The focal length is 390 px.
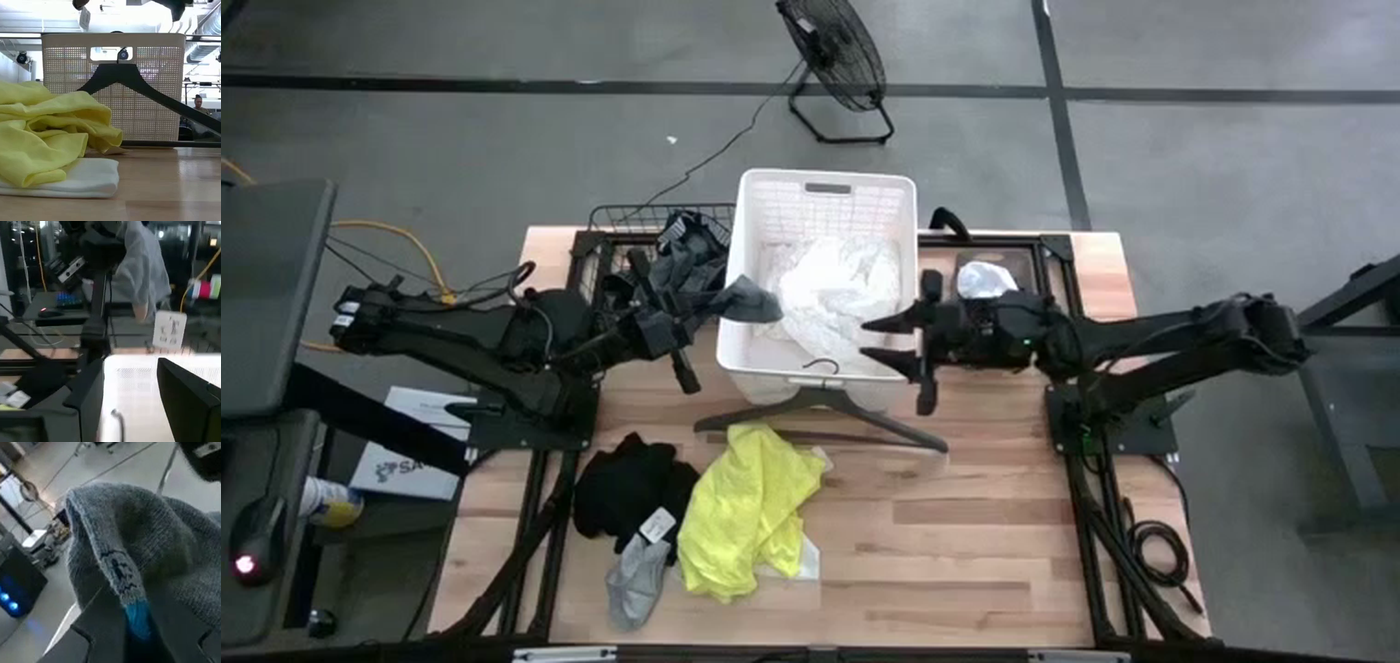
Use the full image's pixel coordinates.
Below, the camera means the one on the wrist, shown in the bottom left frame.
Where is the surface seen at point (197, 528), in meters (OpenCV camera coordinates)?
(0.028, -0.008, 0.127)

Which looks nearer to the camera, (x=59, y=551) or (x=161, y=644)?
(x=161, y=644)

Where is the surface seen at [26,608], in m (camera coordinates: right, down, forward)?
(-0.778, 0.506, 3.588)

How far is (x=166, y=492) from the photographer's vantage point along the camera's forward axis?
3.510 meters

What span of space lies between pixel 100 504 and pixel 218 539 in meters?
0.046

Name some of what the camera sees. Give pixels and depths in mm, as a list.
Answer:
- small grey cloth (174,562): 116 mm

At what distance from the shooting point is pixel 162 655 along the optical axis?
0.075 m

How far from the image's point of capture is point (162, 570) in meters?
0.114

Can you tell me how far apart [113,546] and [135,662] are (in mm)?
28

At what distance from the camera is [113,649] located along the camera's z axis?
6.8 cm

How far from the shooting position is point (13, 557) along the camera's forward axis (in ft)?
12.099

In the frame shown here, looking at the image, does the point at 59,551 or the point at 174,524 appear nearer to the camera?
the point at 174,524

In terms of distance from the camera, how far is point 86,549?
10.4 cm

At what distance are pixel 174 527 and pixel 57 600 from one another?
329.5 centimetres

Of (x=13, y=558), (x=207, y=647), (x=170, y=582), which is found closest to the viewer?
(x=207, y=647)

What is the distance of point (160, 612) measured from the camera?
84mm

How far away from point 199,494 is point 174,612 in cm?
306.6

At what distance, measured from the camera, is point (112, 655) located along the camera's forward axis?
0.214 feet
